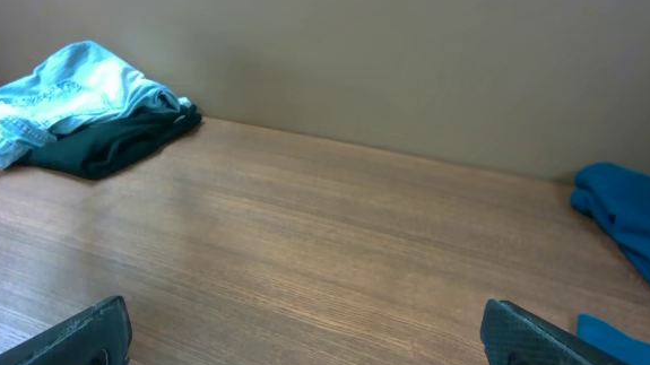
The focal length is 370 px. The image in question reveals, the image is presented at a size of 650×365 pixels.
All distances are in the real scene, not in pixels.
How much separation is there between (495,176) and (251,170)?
1.237 feet

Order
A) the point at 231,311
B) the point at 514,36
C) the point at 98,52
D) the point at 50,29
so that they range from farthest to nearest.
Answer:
the point at 50,29 > the point at 98,52 > the point at 514,36 > the point at 231,311

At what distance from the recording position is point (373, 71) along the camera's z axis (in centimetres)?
57.4

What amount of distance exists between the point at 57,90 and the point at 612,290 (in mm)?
803

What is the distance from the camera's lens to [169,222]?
1.366 feet

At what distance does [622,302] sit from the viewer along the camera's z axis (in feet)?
1.20

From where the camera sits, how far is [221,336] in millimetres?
293

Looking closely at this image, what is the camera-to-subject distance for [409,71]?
55.7 centimetres

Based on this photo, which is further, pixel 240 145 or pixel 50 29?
pixel 50 29

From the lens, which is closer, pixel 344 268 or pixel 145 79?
pixel 344 268

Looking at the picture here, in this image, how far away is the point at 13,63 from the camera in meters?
0.80

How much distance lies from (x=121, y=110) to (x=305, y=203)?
34.4 cm

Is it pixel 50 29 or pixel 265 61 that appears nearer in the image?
pixel 265 61

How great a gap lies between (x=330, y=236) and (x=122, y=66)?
0.53 metres

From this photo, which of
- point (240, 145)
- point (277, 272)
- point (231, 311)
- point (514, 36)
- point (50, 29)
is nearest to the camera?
point (231, 311)

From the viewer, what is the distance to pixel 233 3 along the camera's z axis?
1.914 ft

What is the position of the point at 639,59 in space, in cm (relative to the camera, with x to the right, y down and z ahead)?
(39.7, -15.6, 47.0)

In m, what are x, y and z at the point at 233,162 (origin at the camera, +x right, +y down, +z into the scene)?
(-0.139, -0.031, 0.553)

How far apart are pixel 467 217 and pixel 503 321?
0.41 metres

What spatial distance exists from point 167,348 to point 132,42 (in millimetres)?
607

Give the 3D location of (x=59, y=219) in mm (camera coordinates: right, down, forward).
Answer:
(-300, 42, 402)

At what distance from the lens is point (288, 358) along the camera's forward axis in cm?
28.1

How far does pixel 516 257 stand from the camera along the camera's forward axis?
1.355 ft
